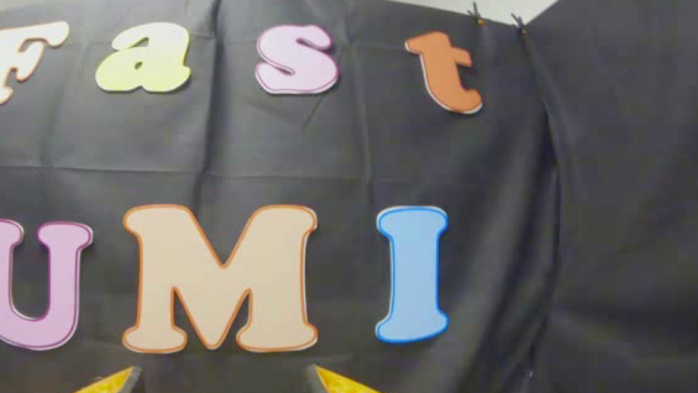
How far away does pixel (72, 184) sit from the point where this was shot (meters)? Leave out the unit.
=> 0.648
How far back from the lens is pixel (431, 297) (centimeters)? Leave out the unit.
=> 78.1
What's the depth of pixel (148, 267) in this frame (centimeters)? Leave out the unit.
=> 63.4
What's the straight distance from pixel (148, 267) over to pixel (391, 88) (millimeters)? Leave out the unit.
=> 679
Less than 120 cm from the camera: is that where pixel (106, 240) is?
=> yes
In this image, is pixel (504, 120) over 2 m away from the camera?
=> no
